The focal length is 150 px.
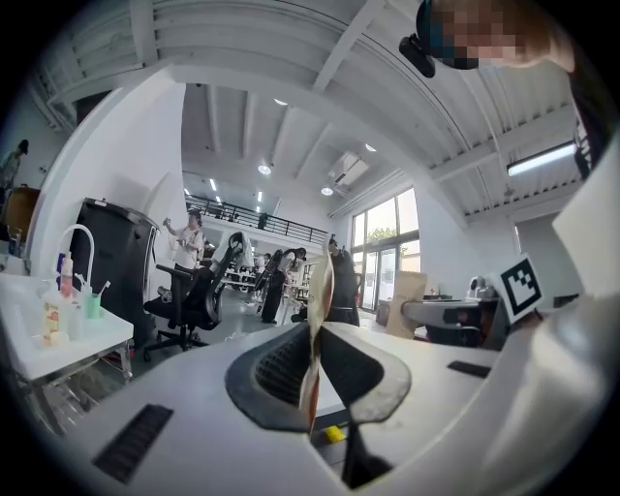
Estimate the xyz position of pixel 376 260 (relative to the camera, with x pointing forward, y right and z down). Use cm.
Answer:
(503.8, 234.0, 41.7)

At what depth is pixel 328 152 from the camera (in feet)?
16.49

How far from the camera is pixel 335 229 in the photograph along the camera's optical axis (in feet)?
23.69

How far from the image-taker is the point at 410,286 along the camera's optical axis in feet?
0.62

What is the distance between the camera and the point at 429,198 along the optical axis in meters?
3.21

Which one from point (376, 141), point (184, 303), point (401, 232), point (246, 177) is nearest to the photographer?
point (184, 303)

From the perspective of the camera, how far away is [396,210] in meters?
4.53

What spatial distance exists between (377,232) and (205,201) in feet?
24.44

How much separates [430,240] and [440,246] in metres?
0.31

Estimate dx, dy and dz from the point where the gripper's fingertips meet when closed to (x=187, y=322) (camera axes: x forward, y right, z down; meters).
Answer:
(0.744, -0.965, 0.514)

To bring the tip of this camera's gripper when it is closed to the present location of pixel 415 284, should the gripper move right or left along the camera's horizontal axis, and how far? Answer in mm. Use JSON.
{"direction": "right", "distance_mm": 143}

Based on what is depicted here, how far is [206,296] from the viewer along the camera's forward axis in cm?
89.5

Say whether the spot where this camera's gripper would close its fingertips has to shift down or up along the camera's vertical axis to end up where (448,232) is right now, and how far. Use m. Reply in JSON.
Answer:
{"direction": "up", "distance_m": 0.444}

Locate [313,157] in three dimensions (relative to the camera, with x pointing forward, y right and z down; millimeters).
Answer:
(5326, 65, -3680)

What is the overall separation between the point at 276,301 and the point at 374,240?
428.0 cm

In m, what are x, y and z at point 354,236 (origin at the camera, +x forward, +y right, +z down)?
(6.323, 1.875, -0.524)

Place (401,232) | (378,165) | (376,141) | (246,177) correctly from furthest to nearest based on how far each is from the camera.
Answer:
(246,177)
(378,165)
(401,232)
(376,141)

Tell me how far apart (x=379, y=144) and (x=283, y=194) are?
19.019 feet

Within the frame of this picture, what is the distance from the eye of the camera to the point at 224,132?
4.33m

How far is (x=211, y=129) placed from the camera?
3.90 meters

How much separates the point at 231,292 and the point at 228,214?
10.818 feet

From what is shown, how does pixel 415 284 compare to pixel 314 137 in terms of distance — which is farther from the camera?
pixel 314 137

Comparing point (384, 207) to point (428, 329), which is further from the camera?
point (384, 207)

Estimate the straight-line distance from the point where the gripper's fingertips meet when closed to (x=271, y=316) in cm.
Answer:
268.6

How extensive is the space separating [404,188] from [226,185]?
7.46 m

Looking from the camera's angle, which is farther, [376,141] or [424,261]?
[424,261]

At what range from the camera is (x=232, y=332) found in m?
1.69
